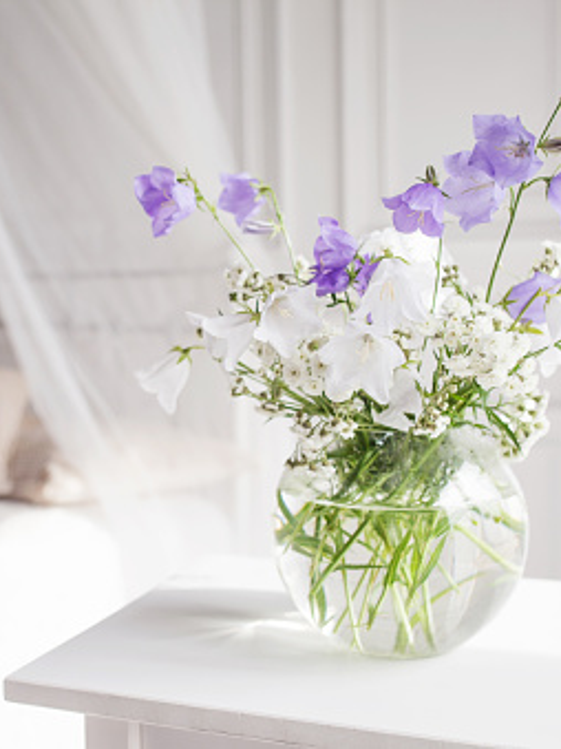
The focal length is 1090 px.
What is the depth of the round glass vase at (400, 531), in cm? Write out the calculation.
Edges: (275, 545), (527, 545)
True size ~ 23.3 cm
Apparent size = 527 - 275 = 252 px
Depth = focal length * true size / apparent size = 1090 * 23.3 / 252 = 100.8 cm
